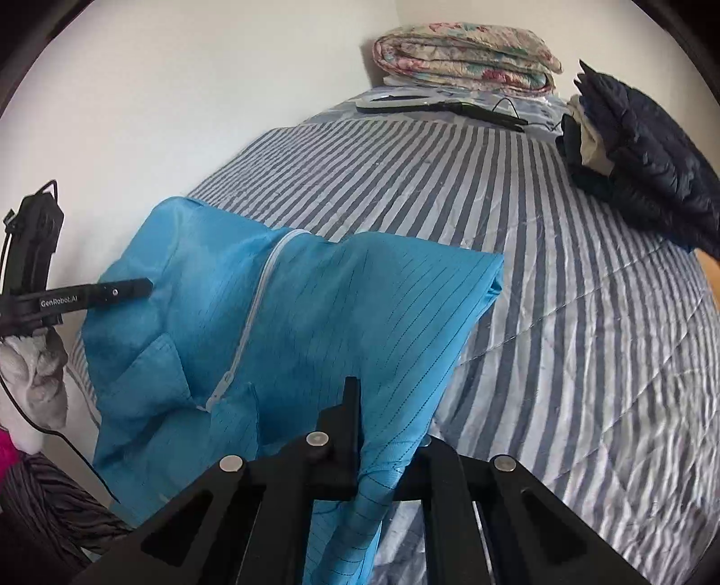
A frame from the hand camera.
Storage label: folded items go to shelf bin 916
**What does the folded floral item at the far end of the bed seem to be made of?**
It seems to be made of soft, padded fabric.

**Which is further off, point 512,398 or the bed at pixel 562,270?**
the bed at pixel 562,270

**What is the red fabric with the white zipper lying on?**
The fabric with the white zipper is blue, not red, and it lies on a striped bedcover.

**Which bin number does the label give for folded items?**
Bin 916

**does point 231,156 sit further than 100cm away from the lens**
no

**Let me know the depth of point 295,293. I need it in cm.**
16.2cm

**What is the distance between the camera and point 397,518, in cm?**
16.8cm

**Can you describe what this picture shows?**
A wrist or gripper camera looks over a bed with a striped cover, where black jaws are at a piece of fabric, another gripper arm is at the left, and folded bedding and dark clothing lie further back.

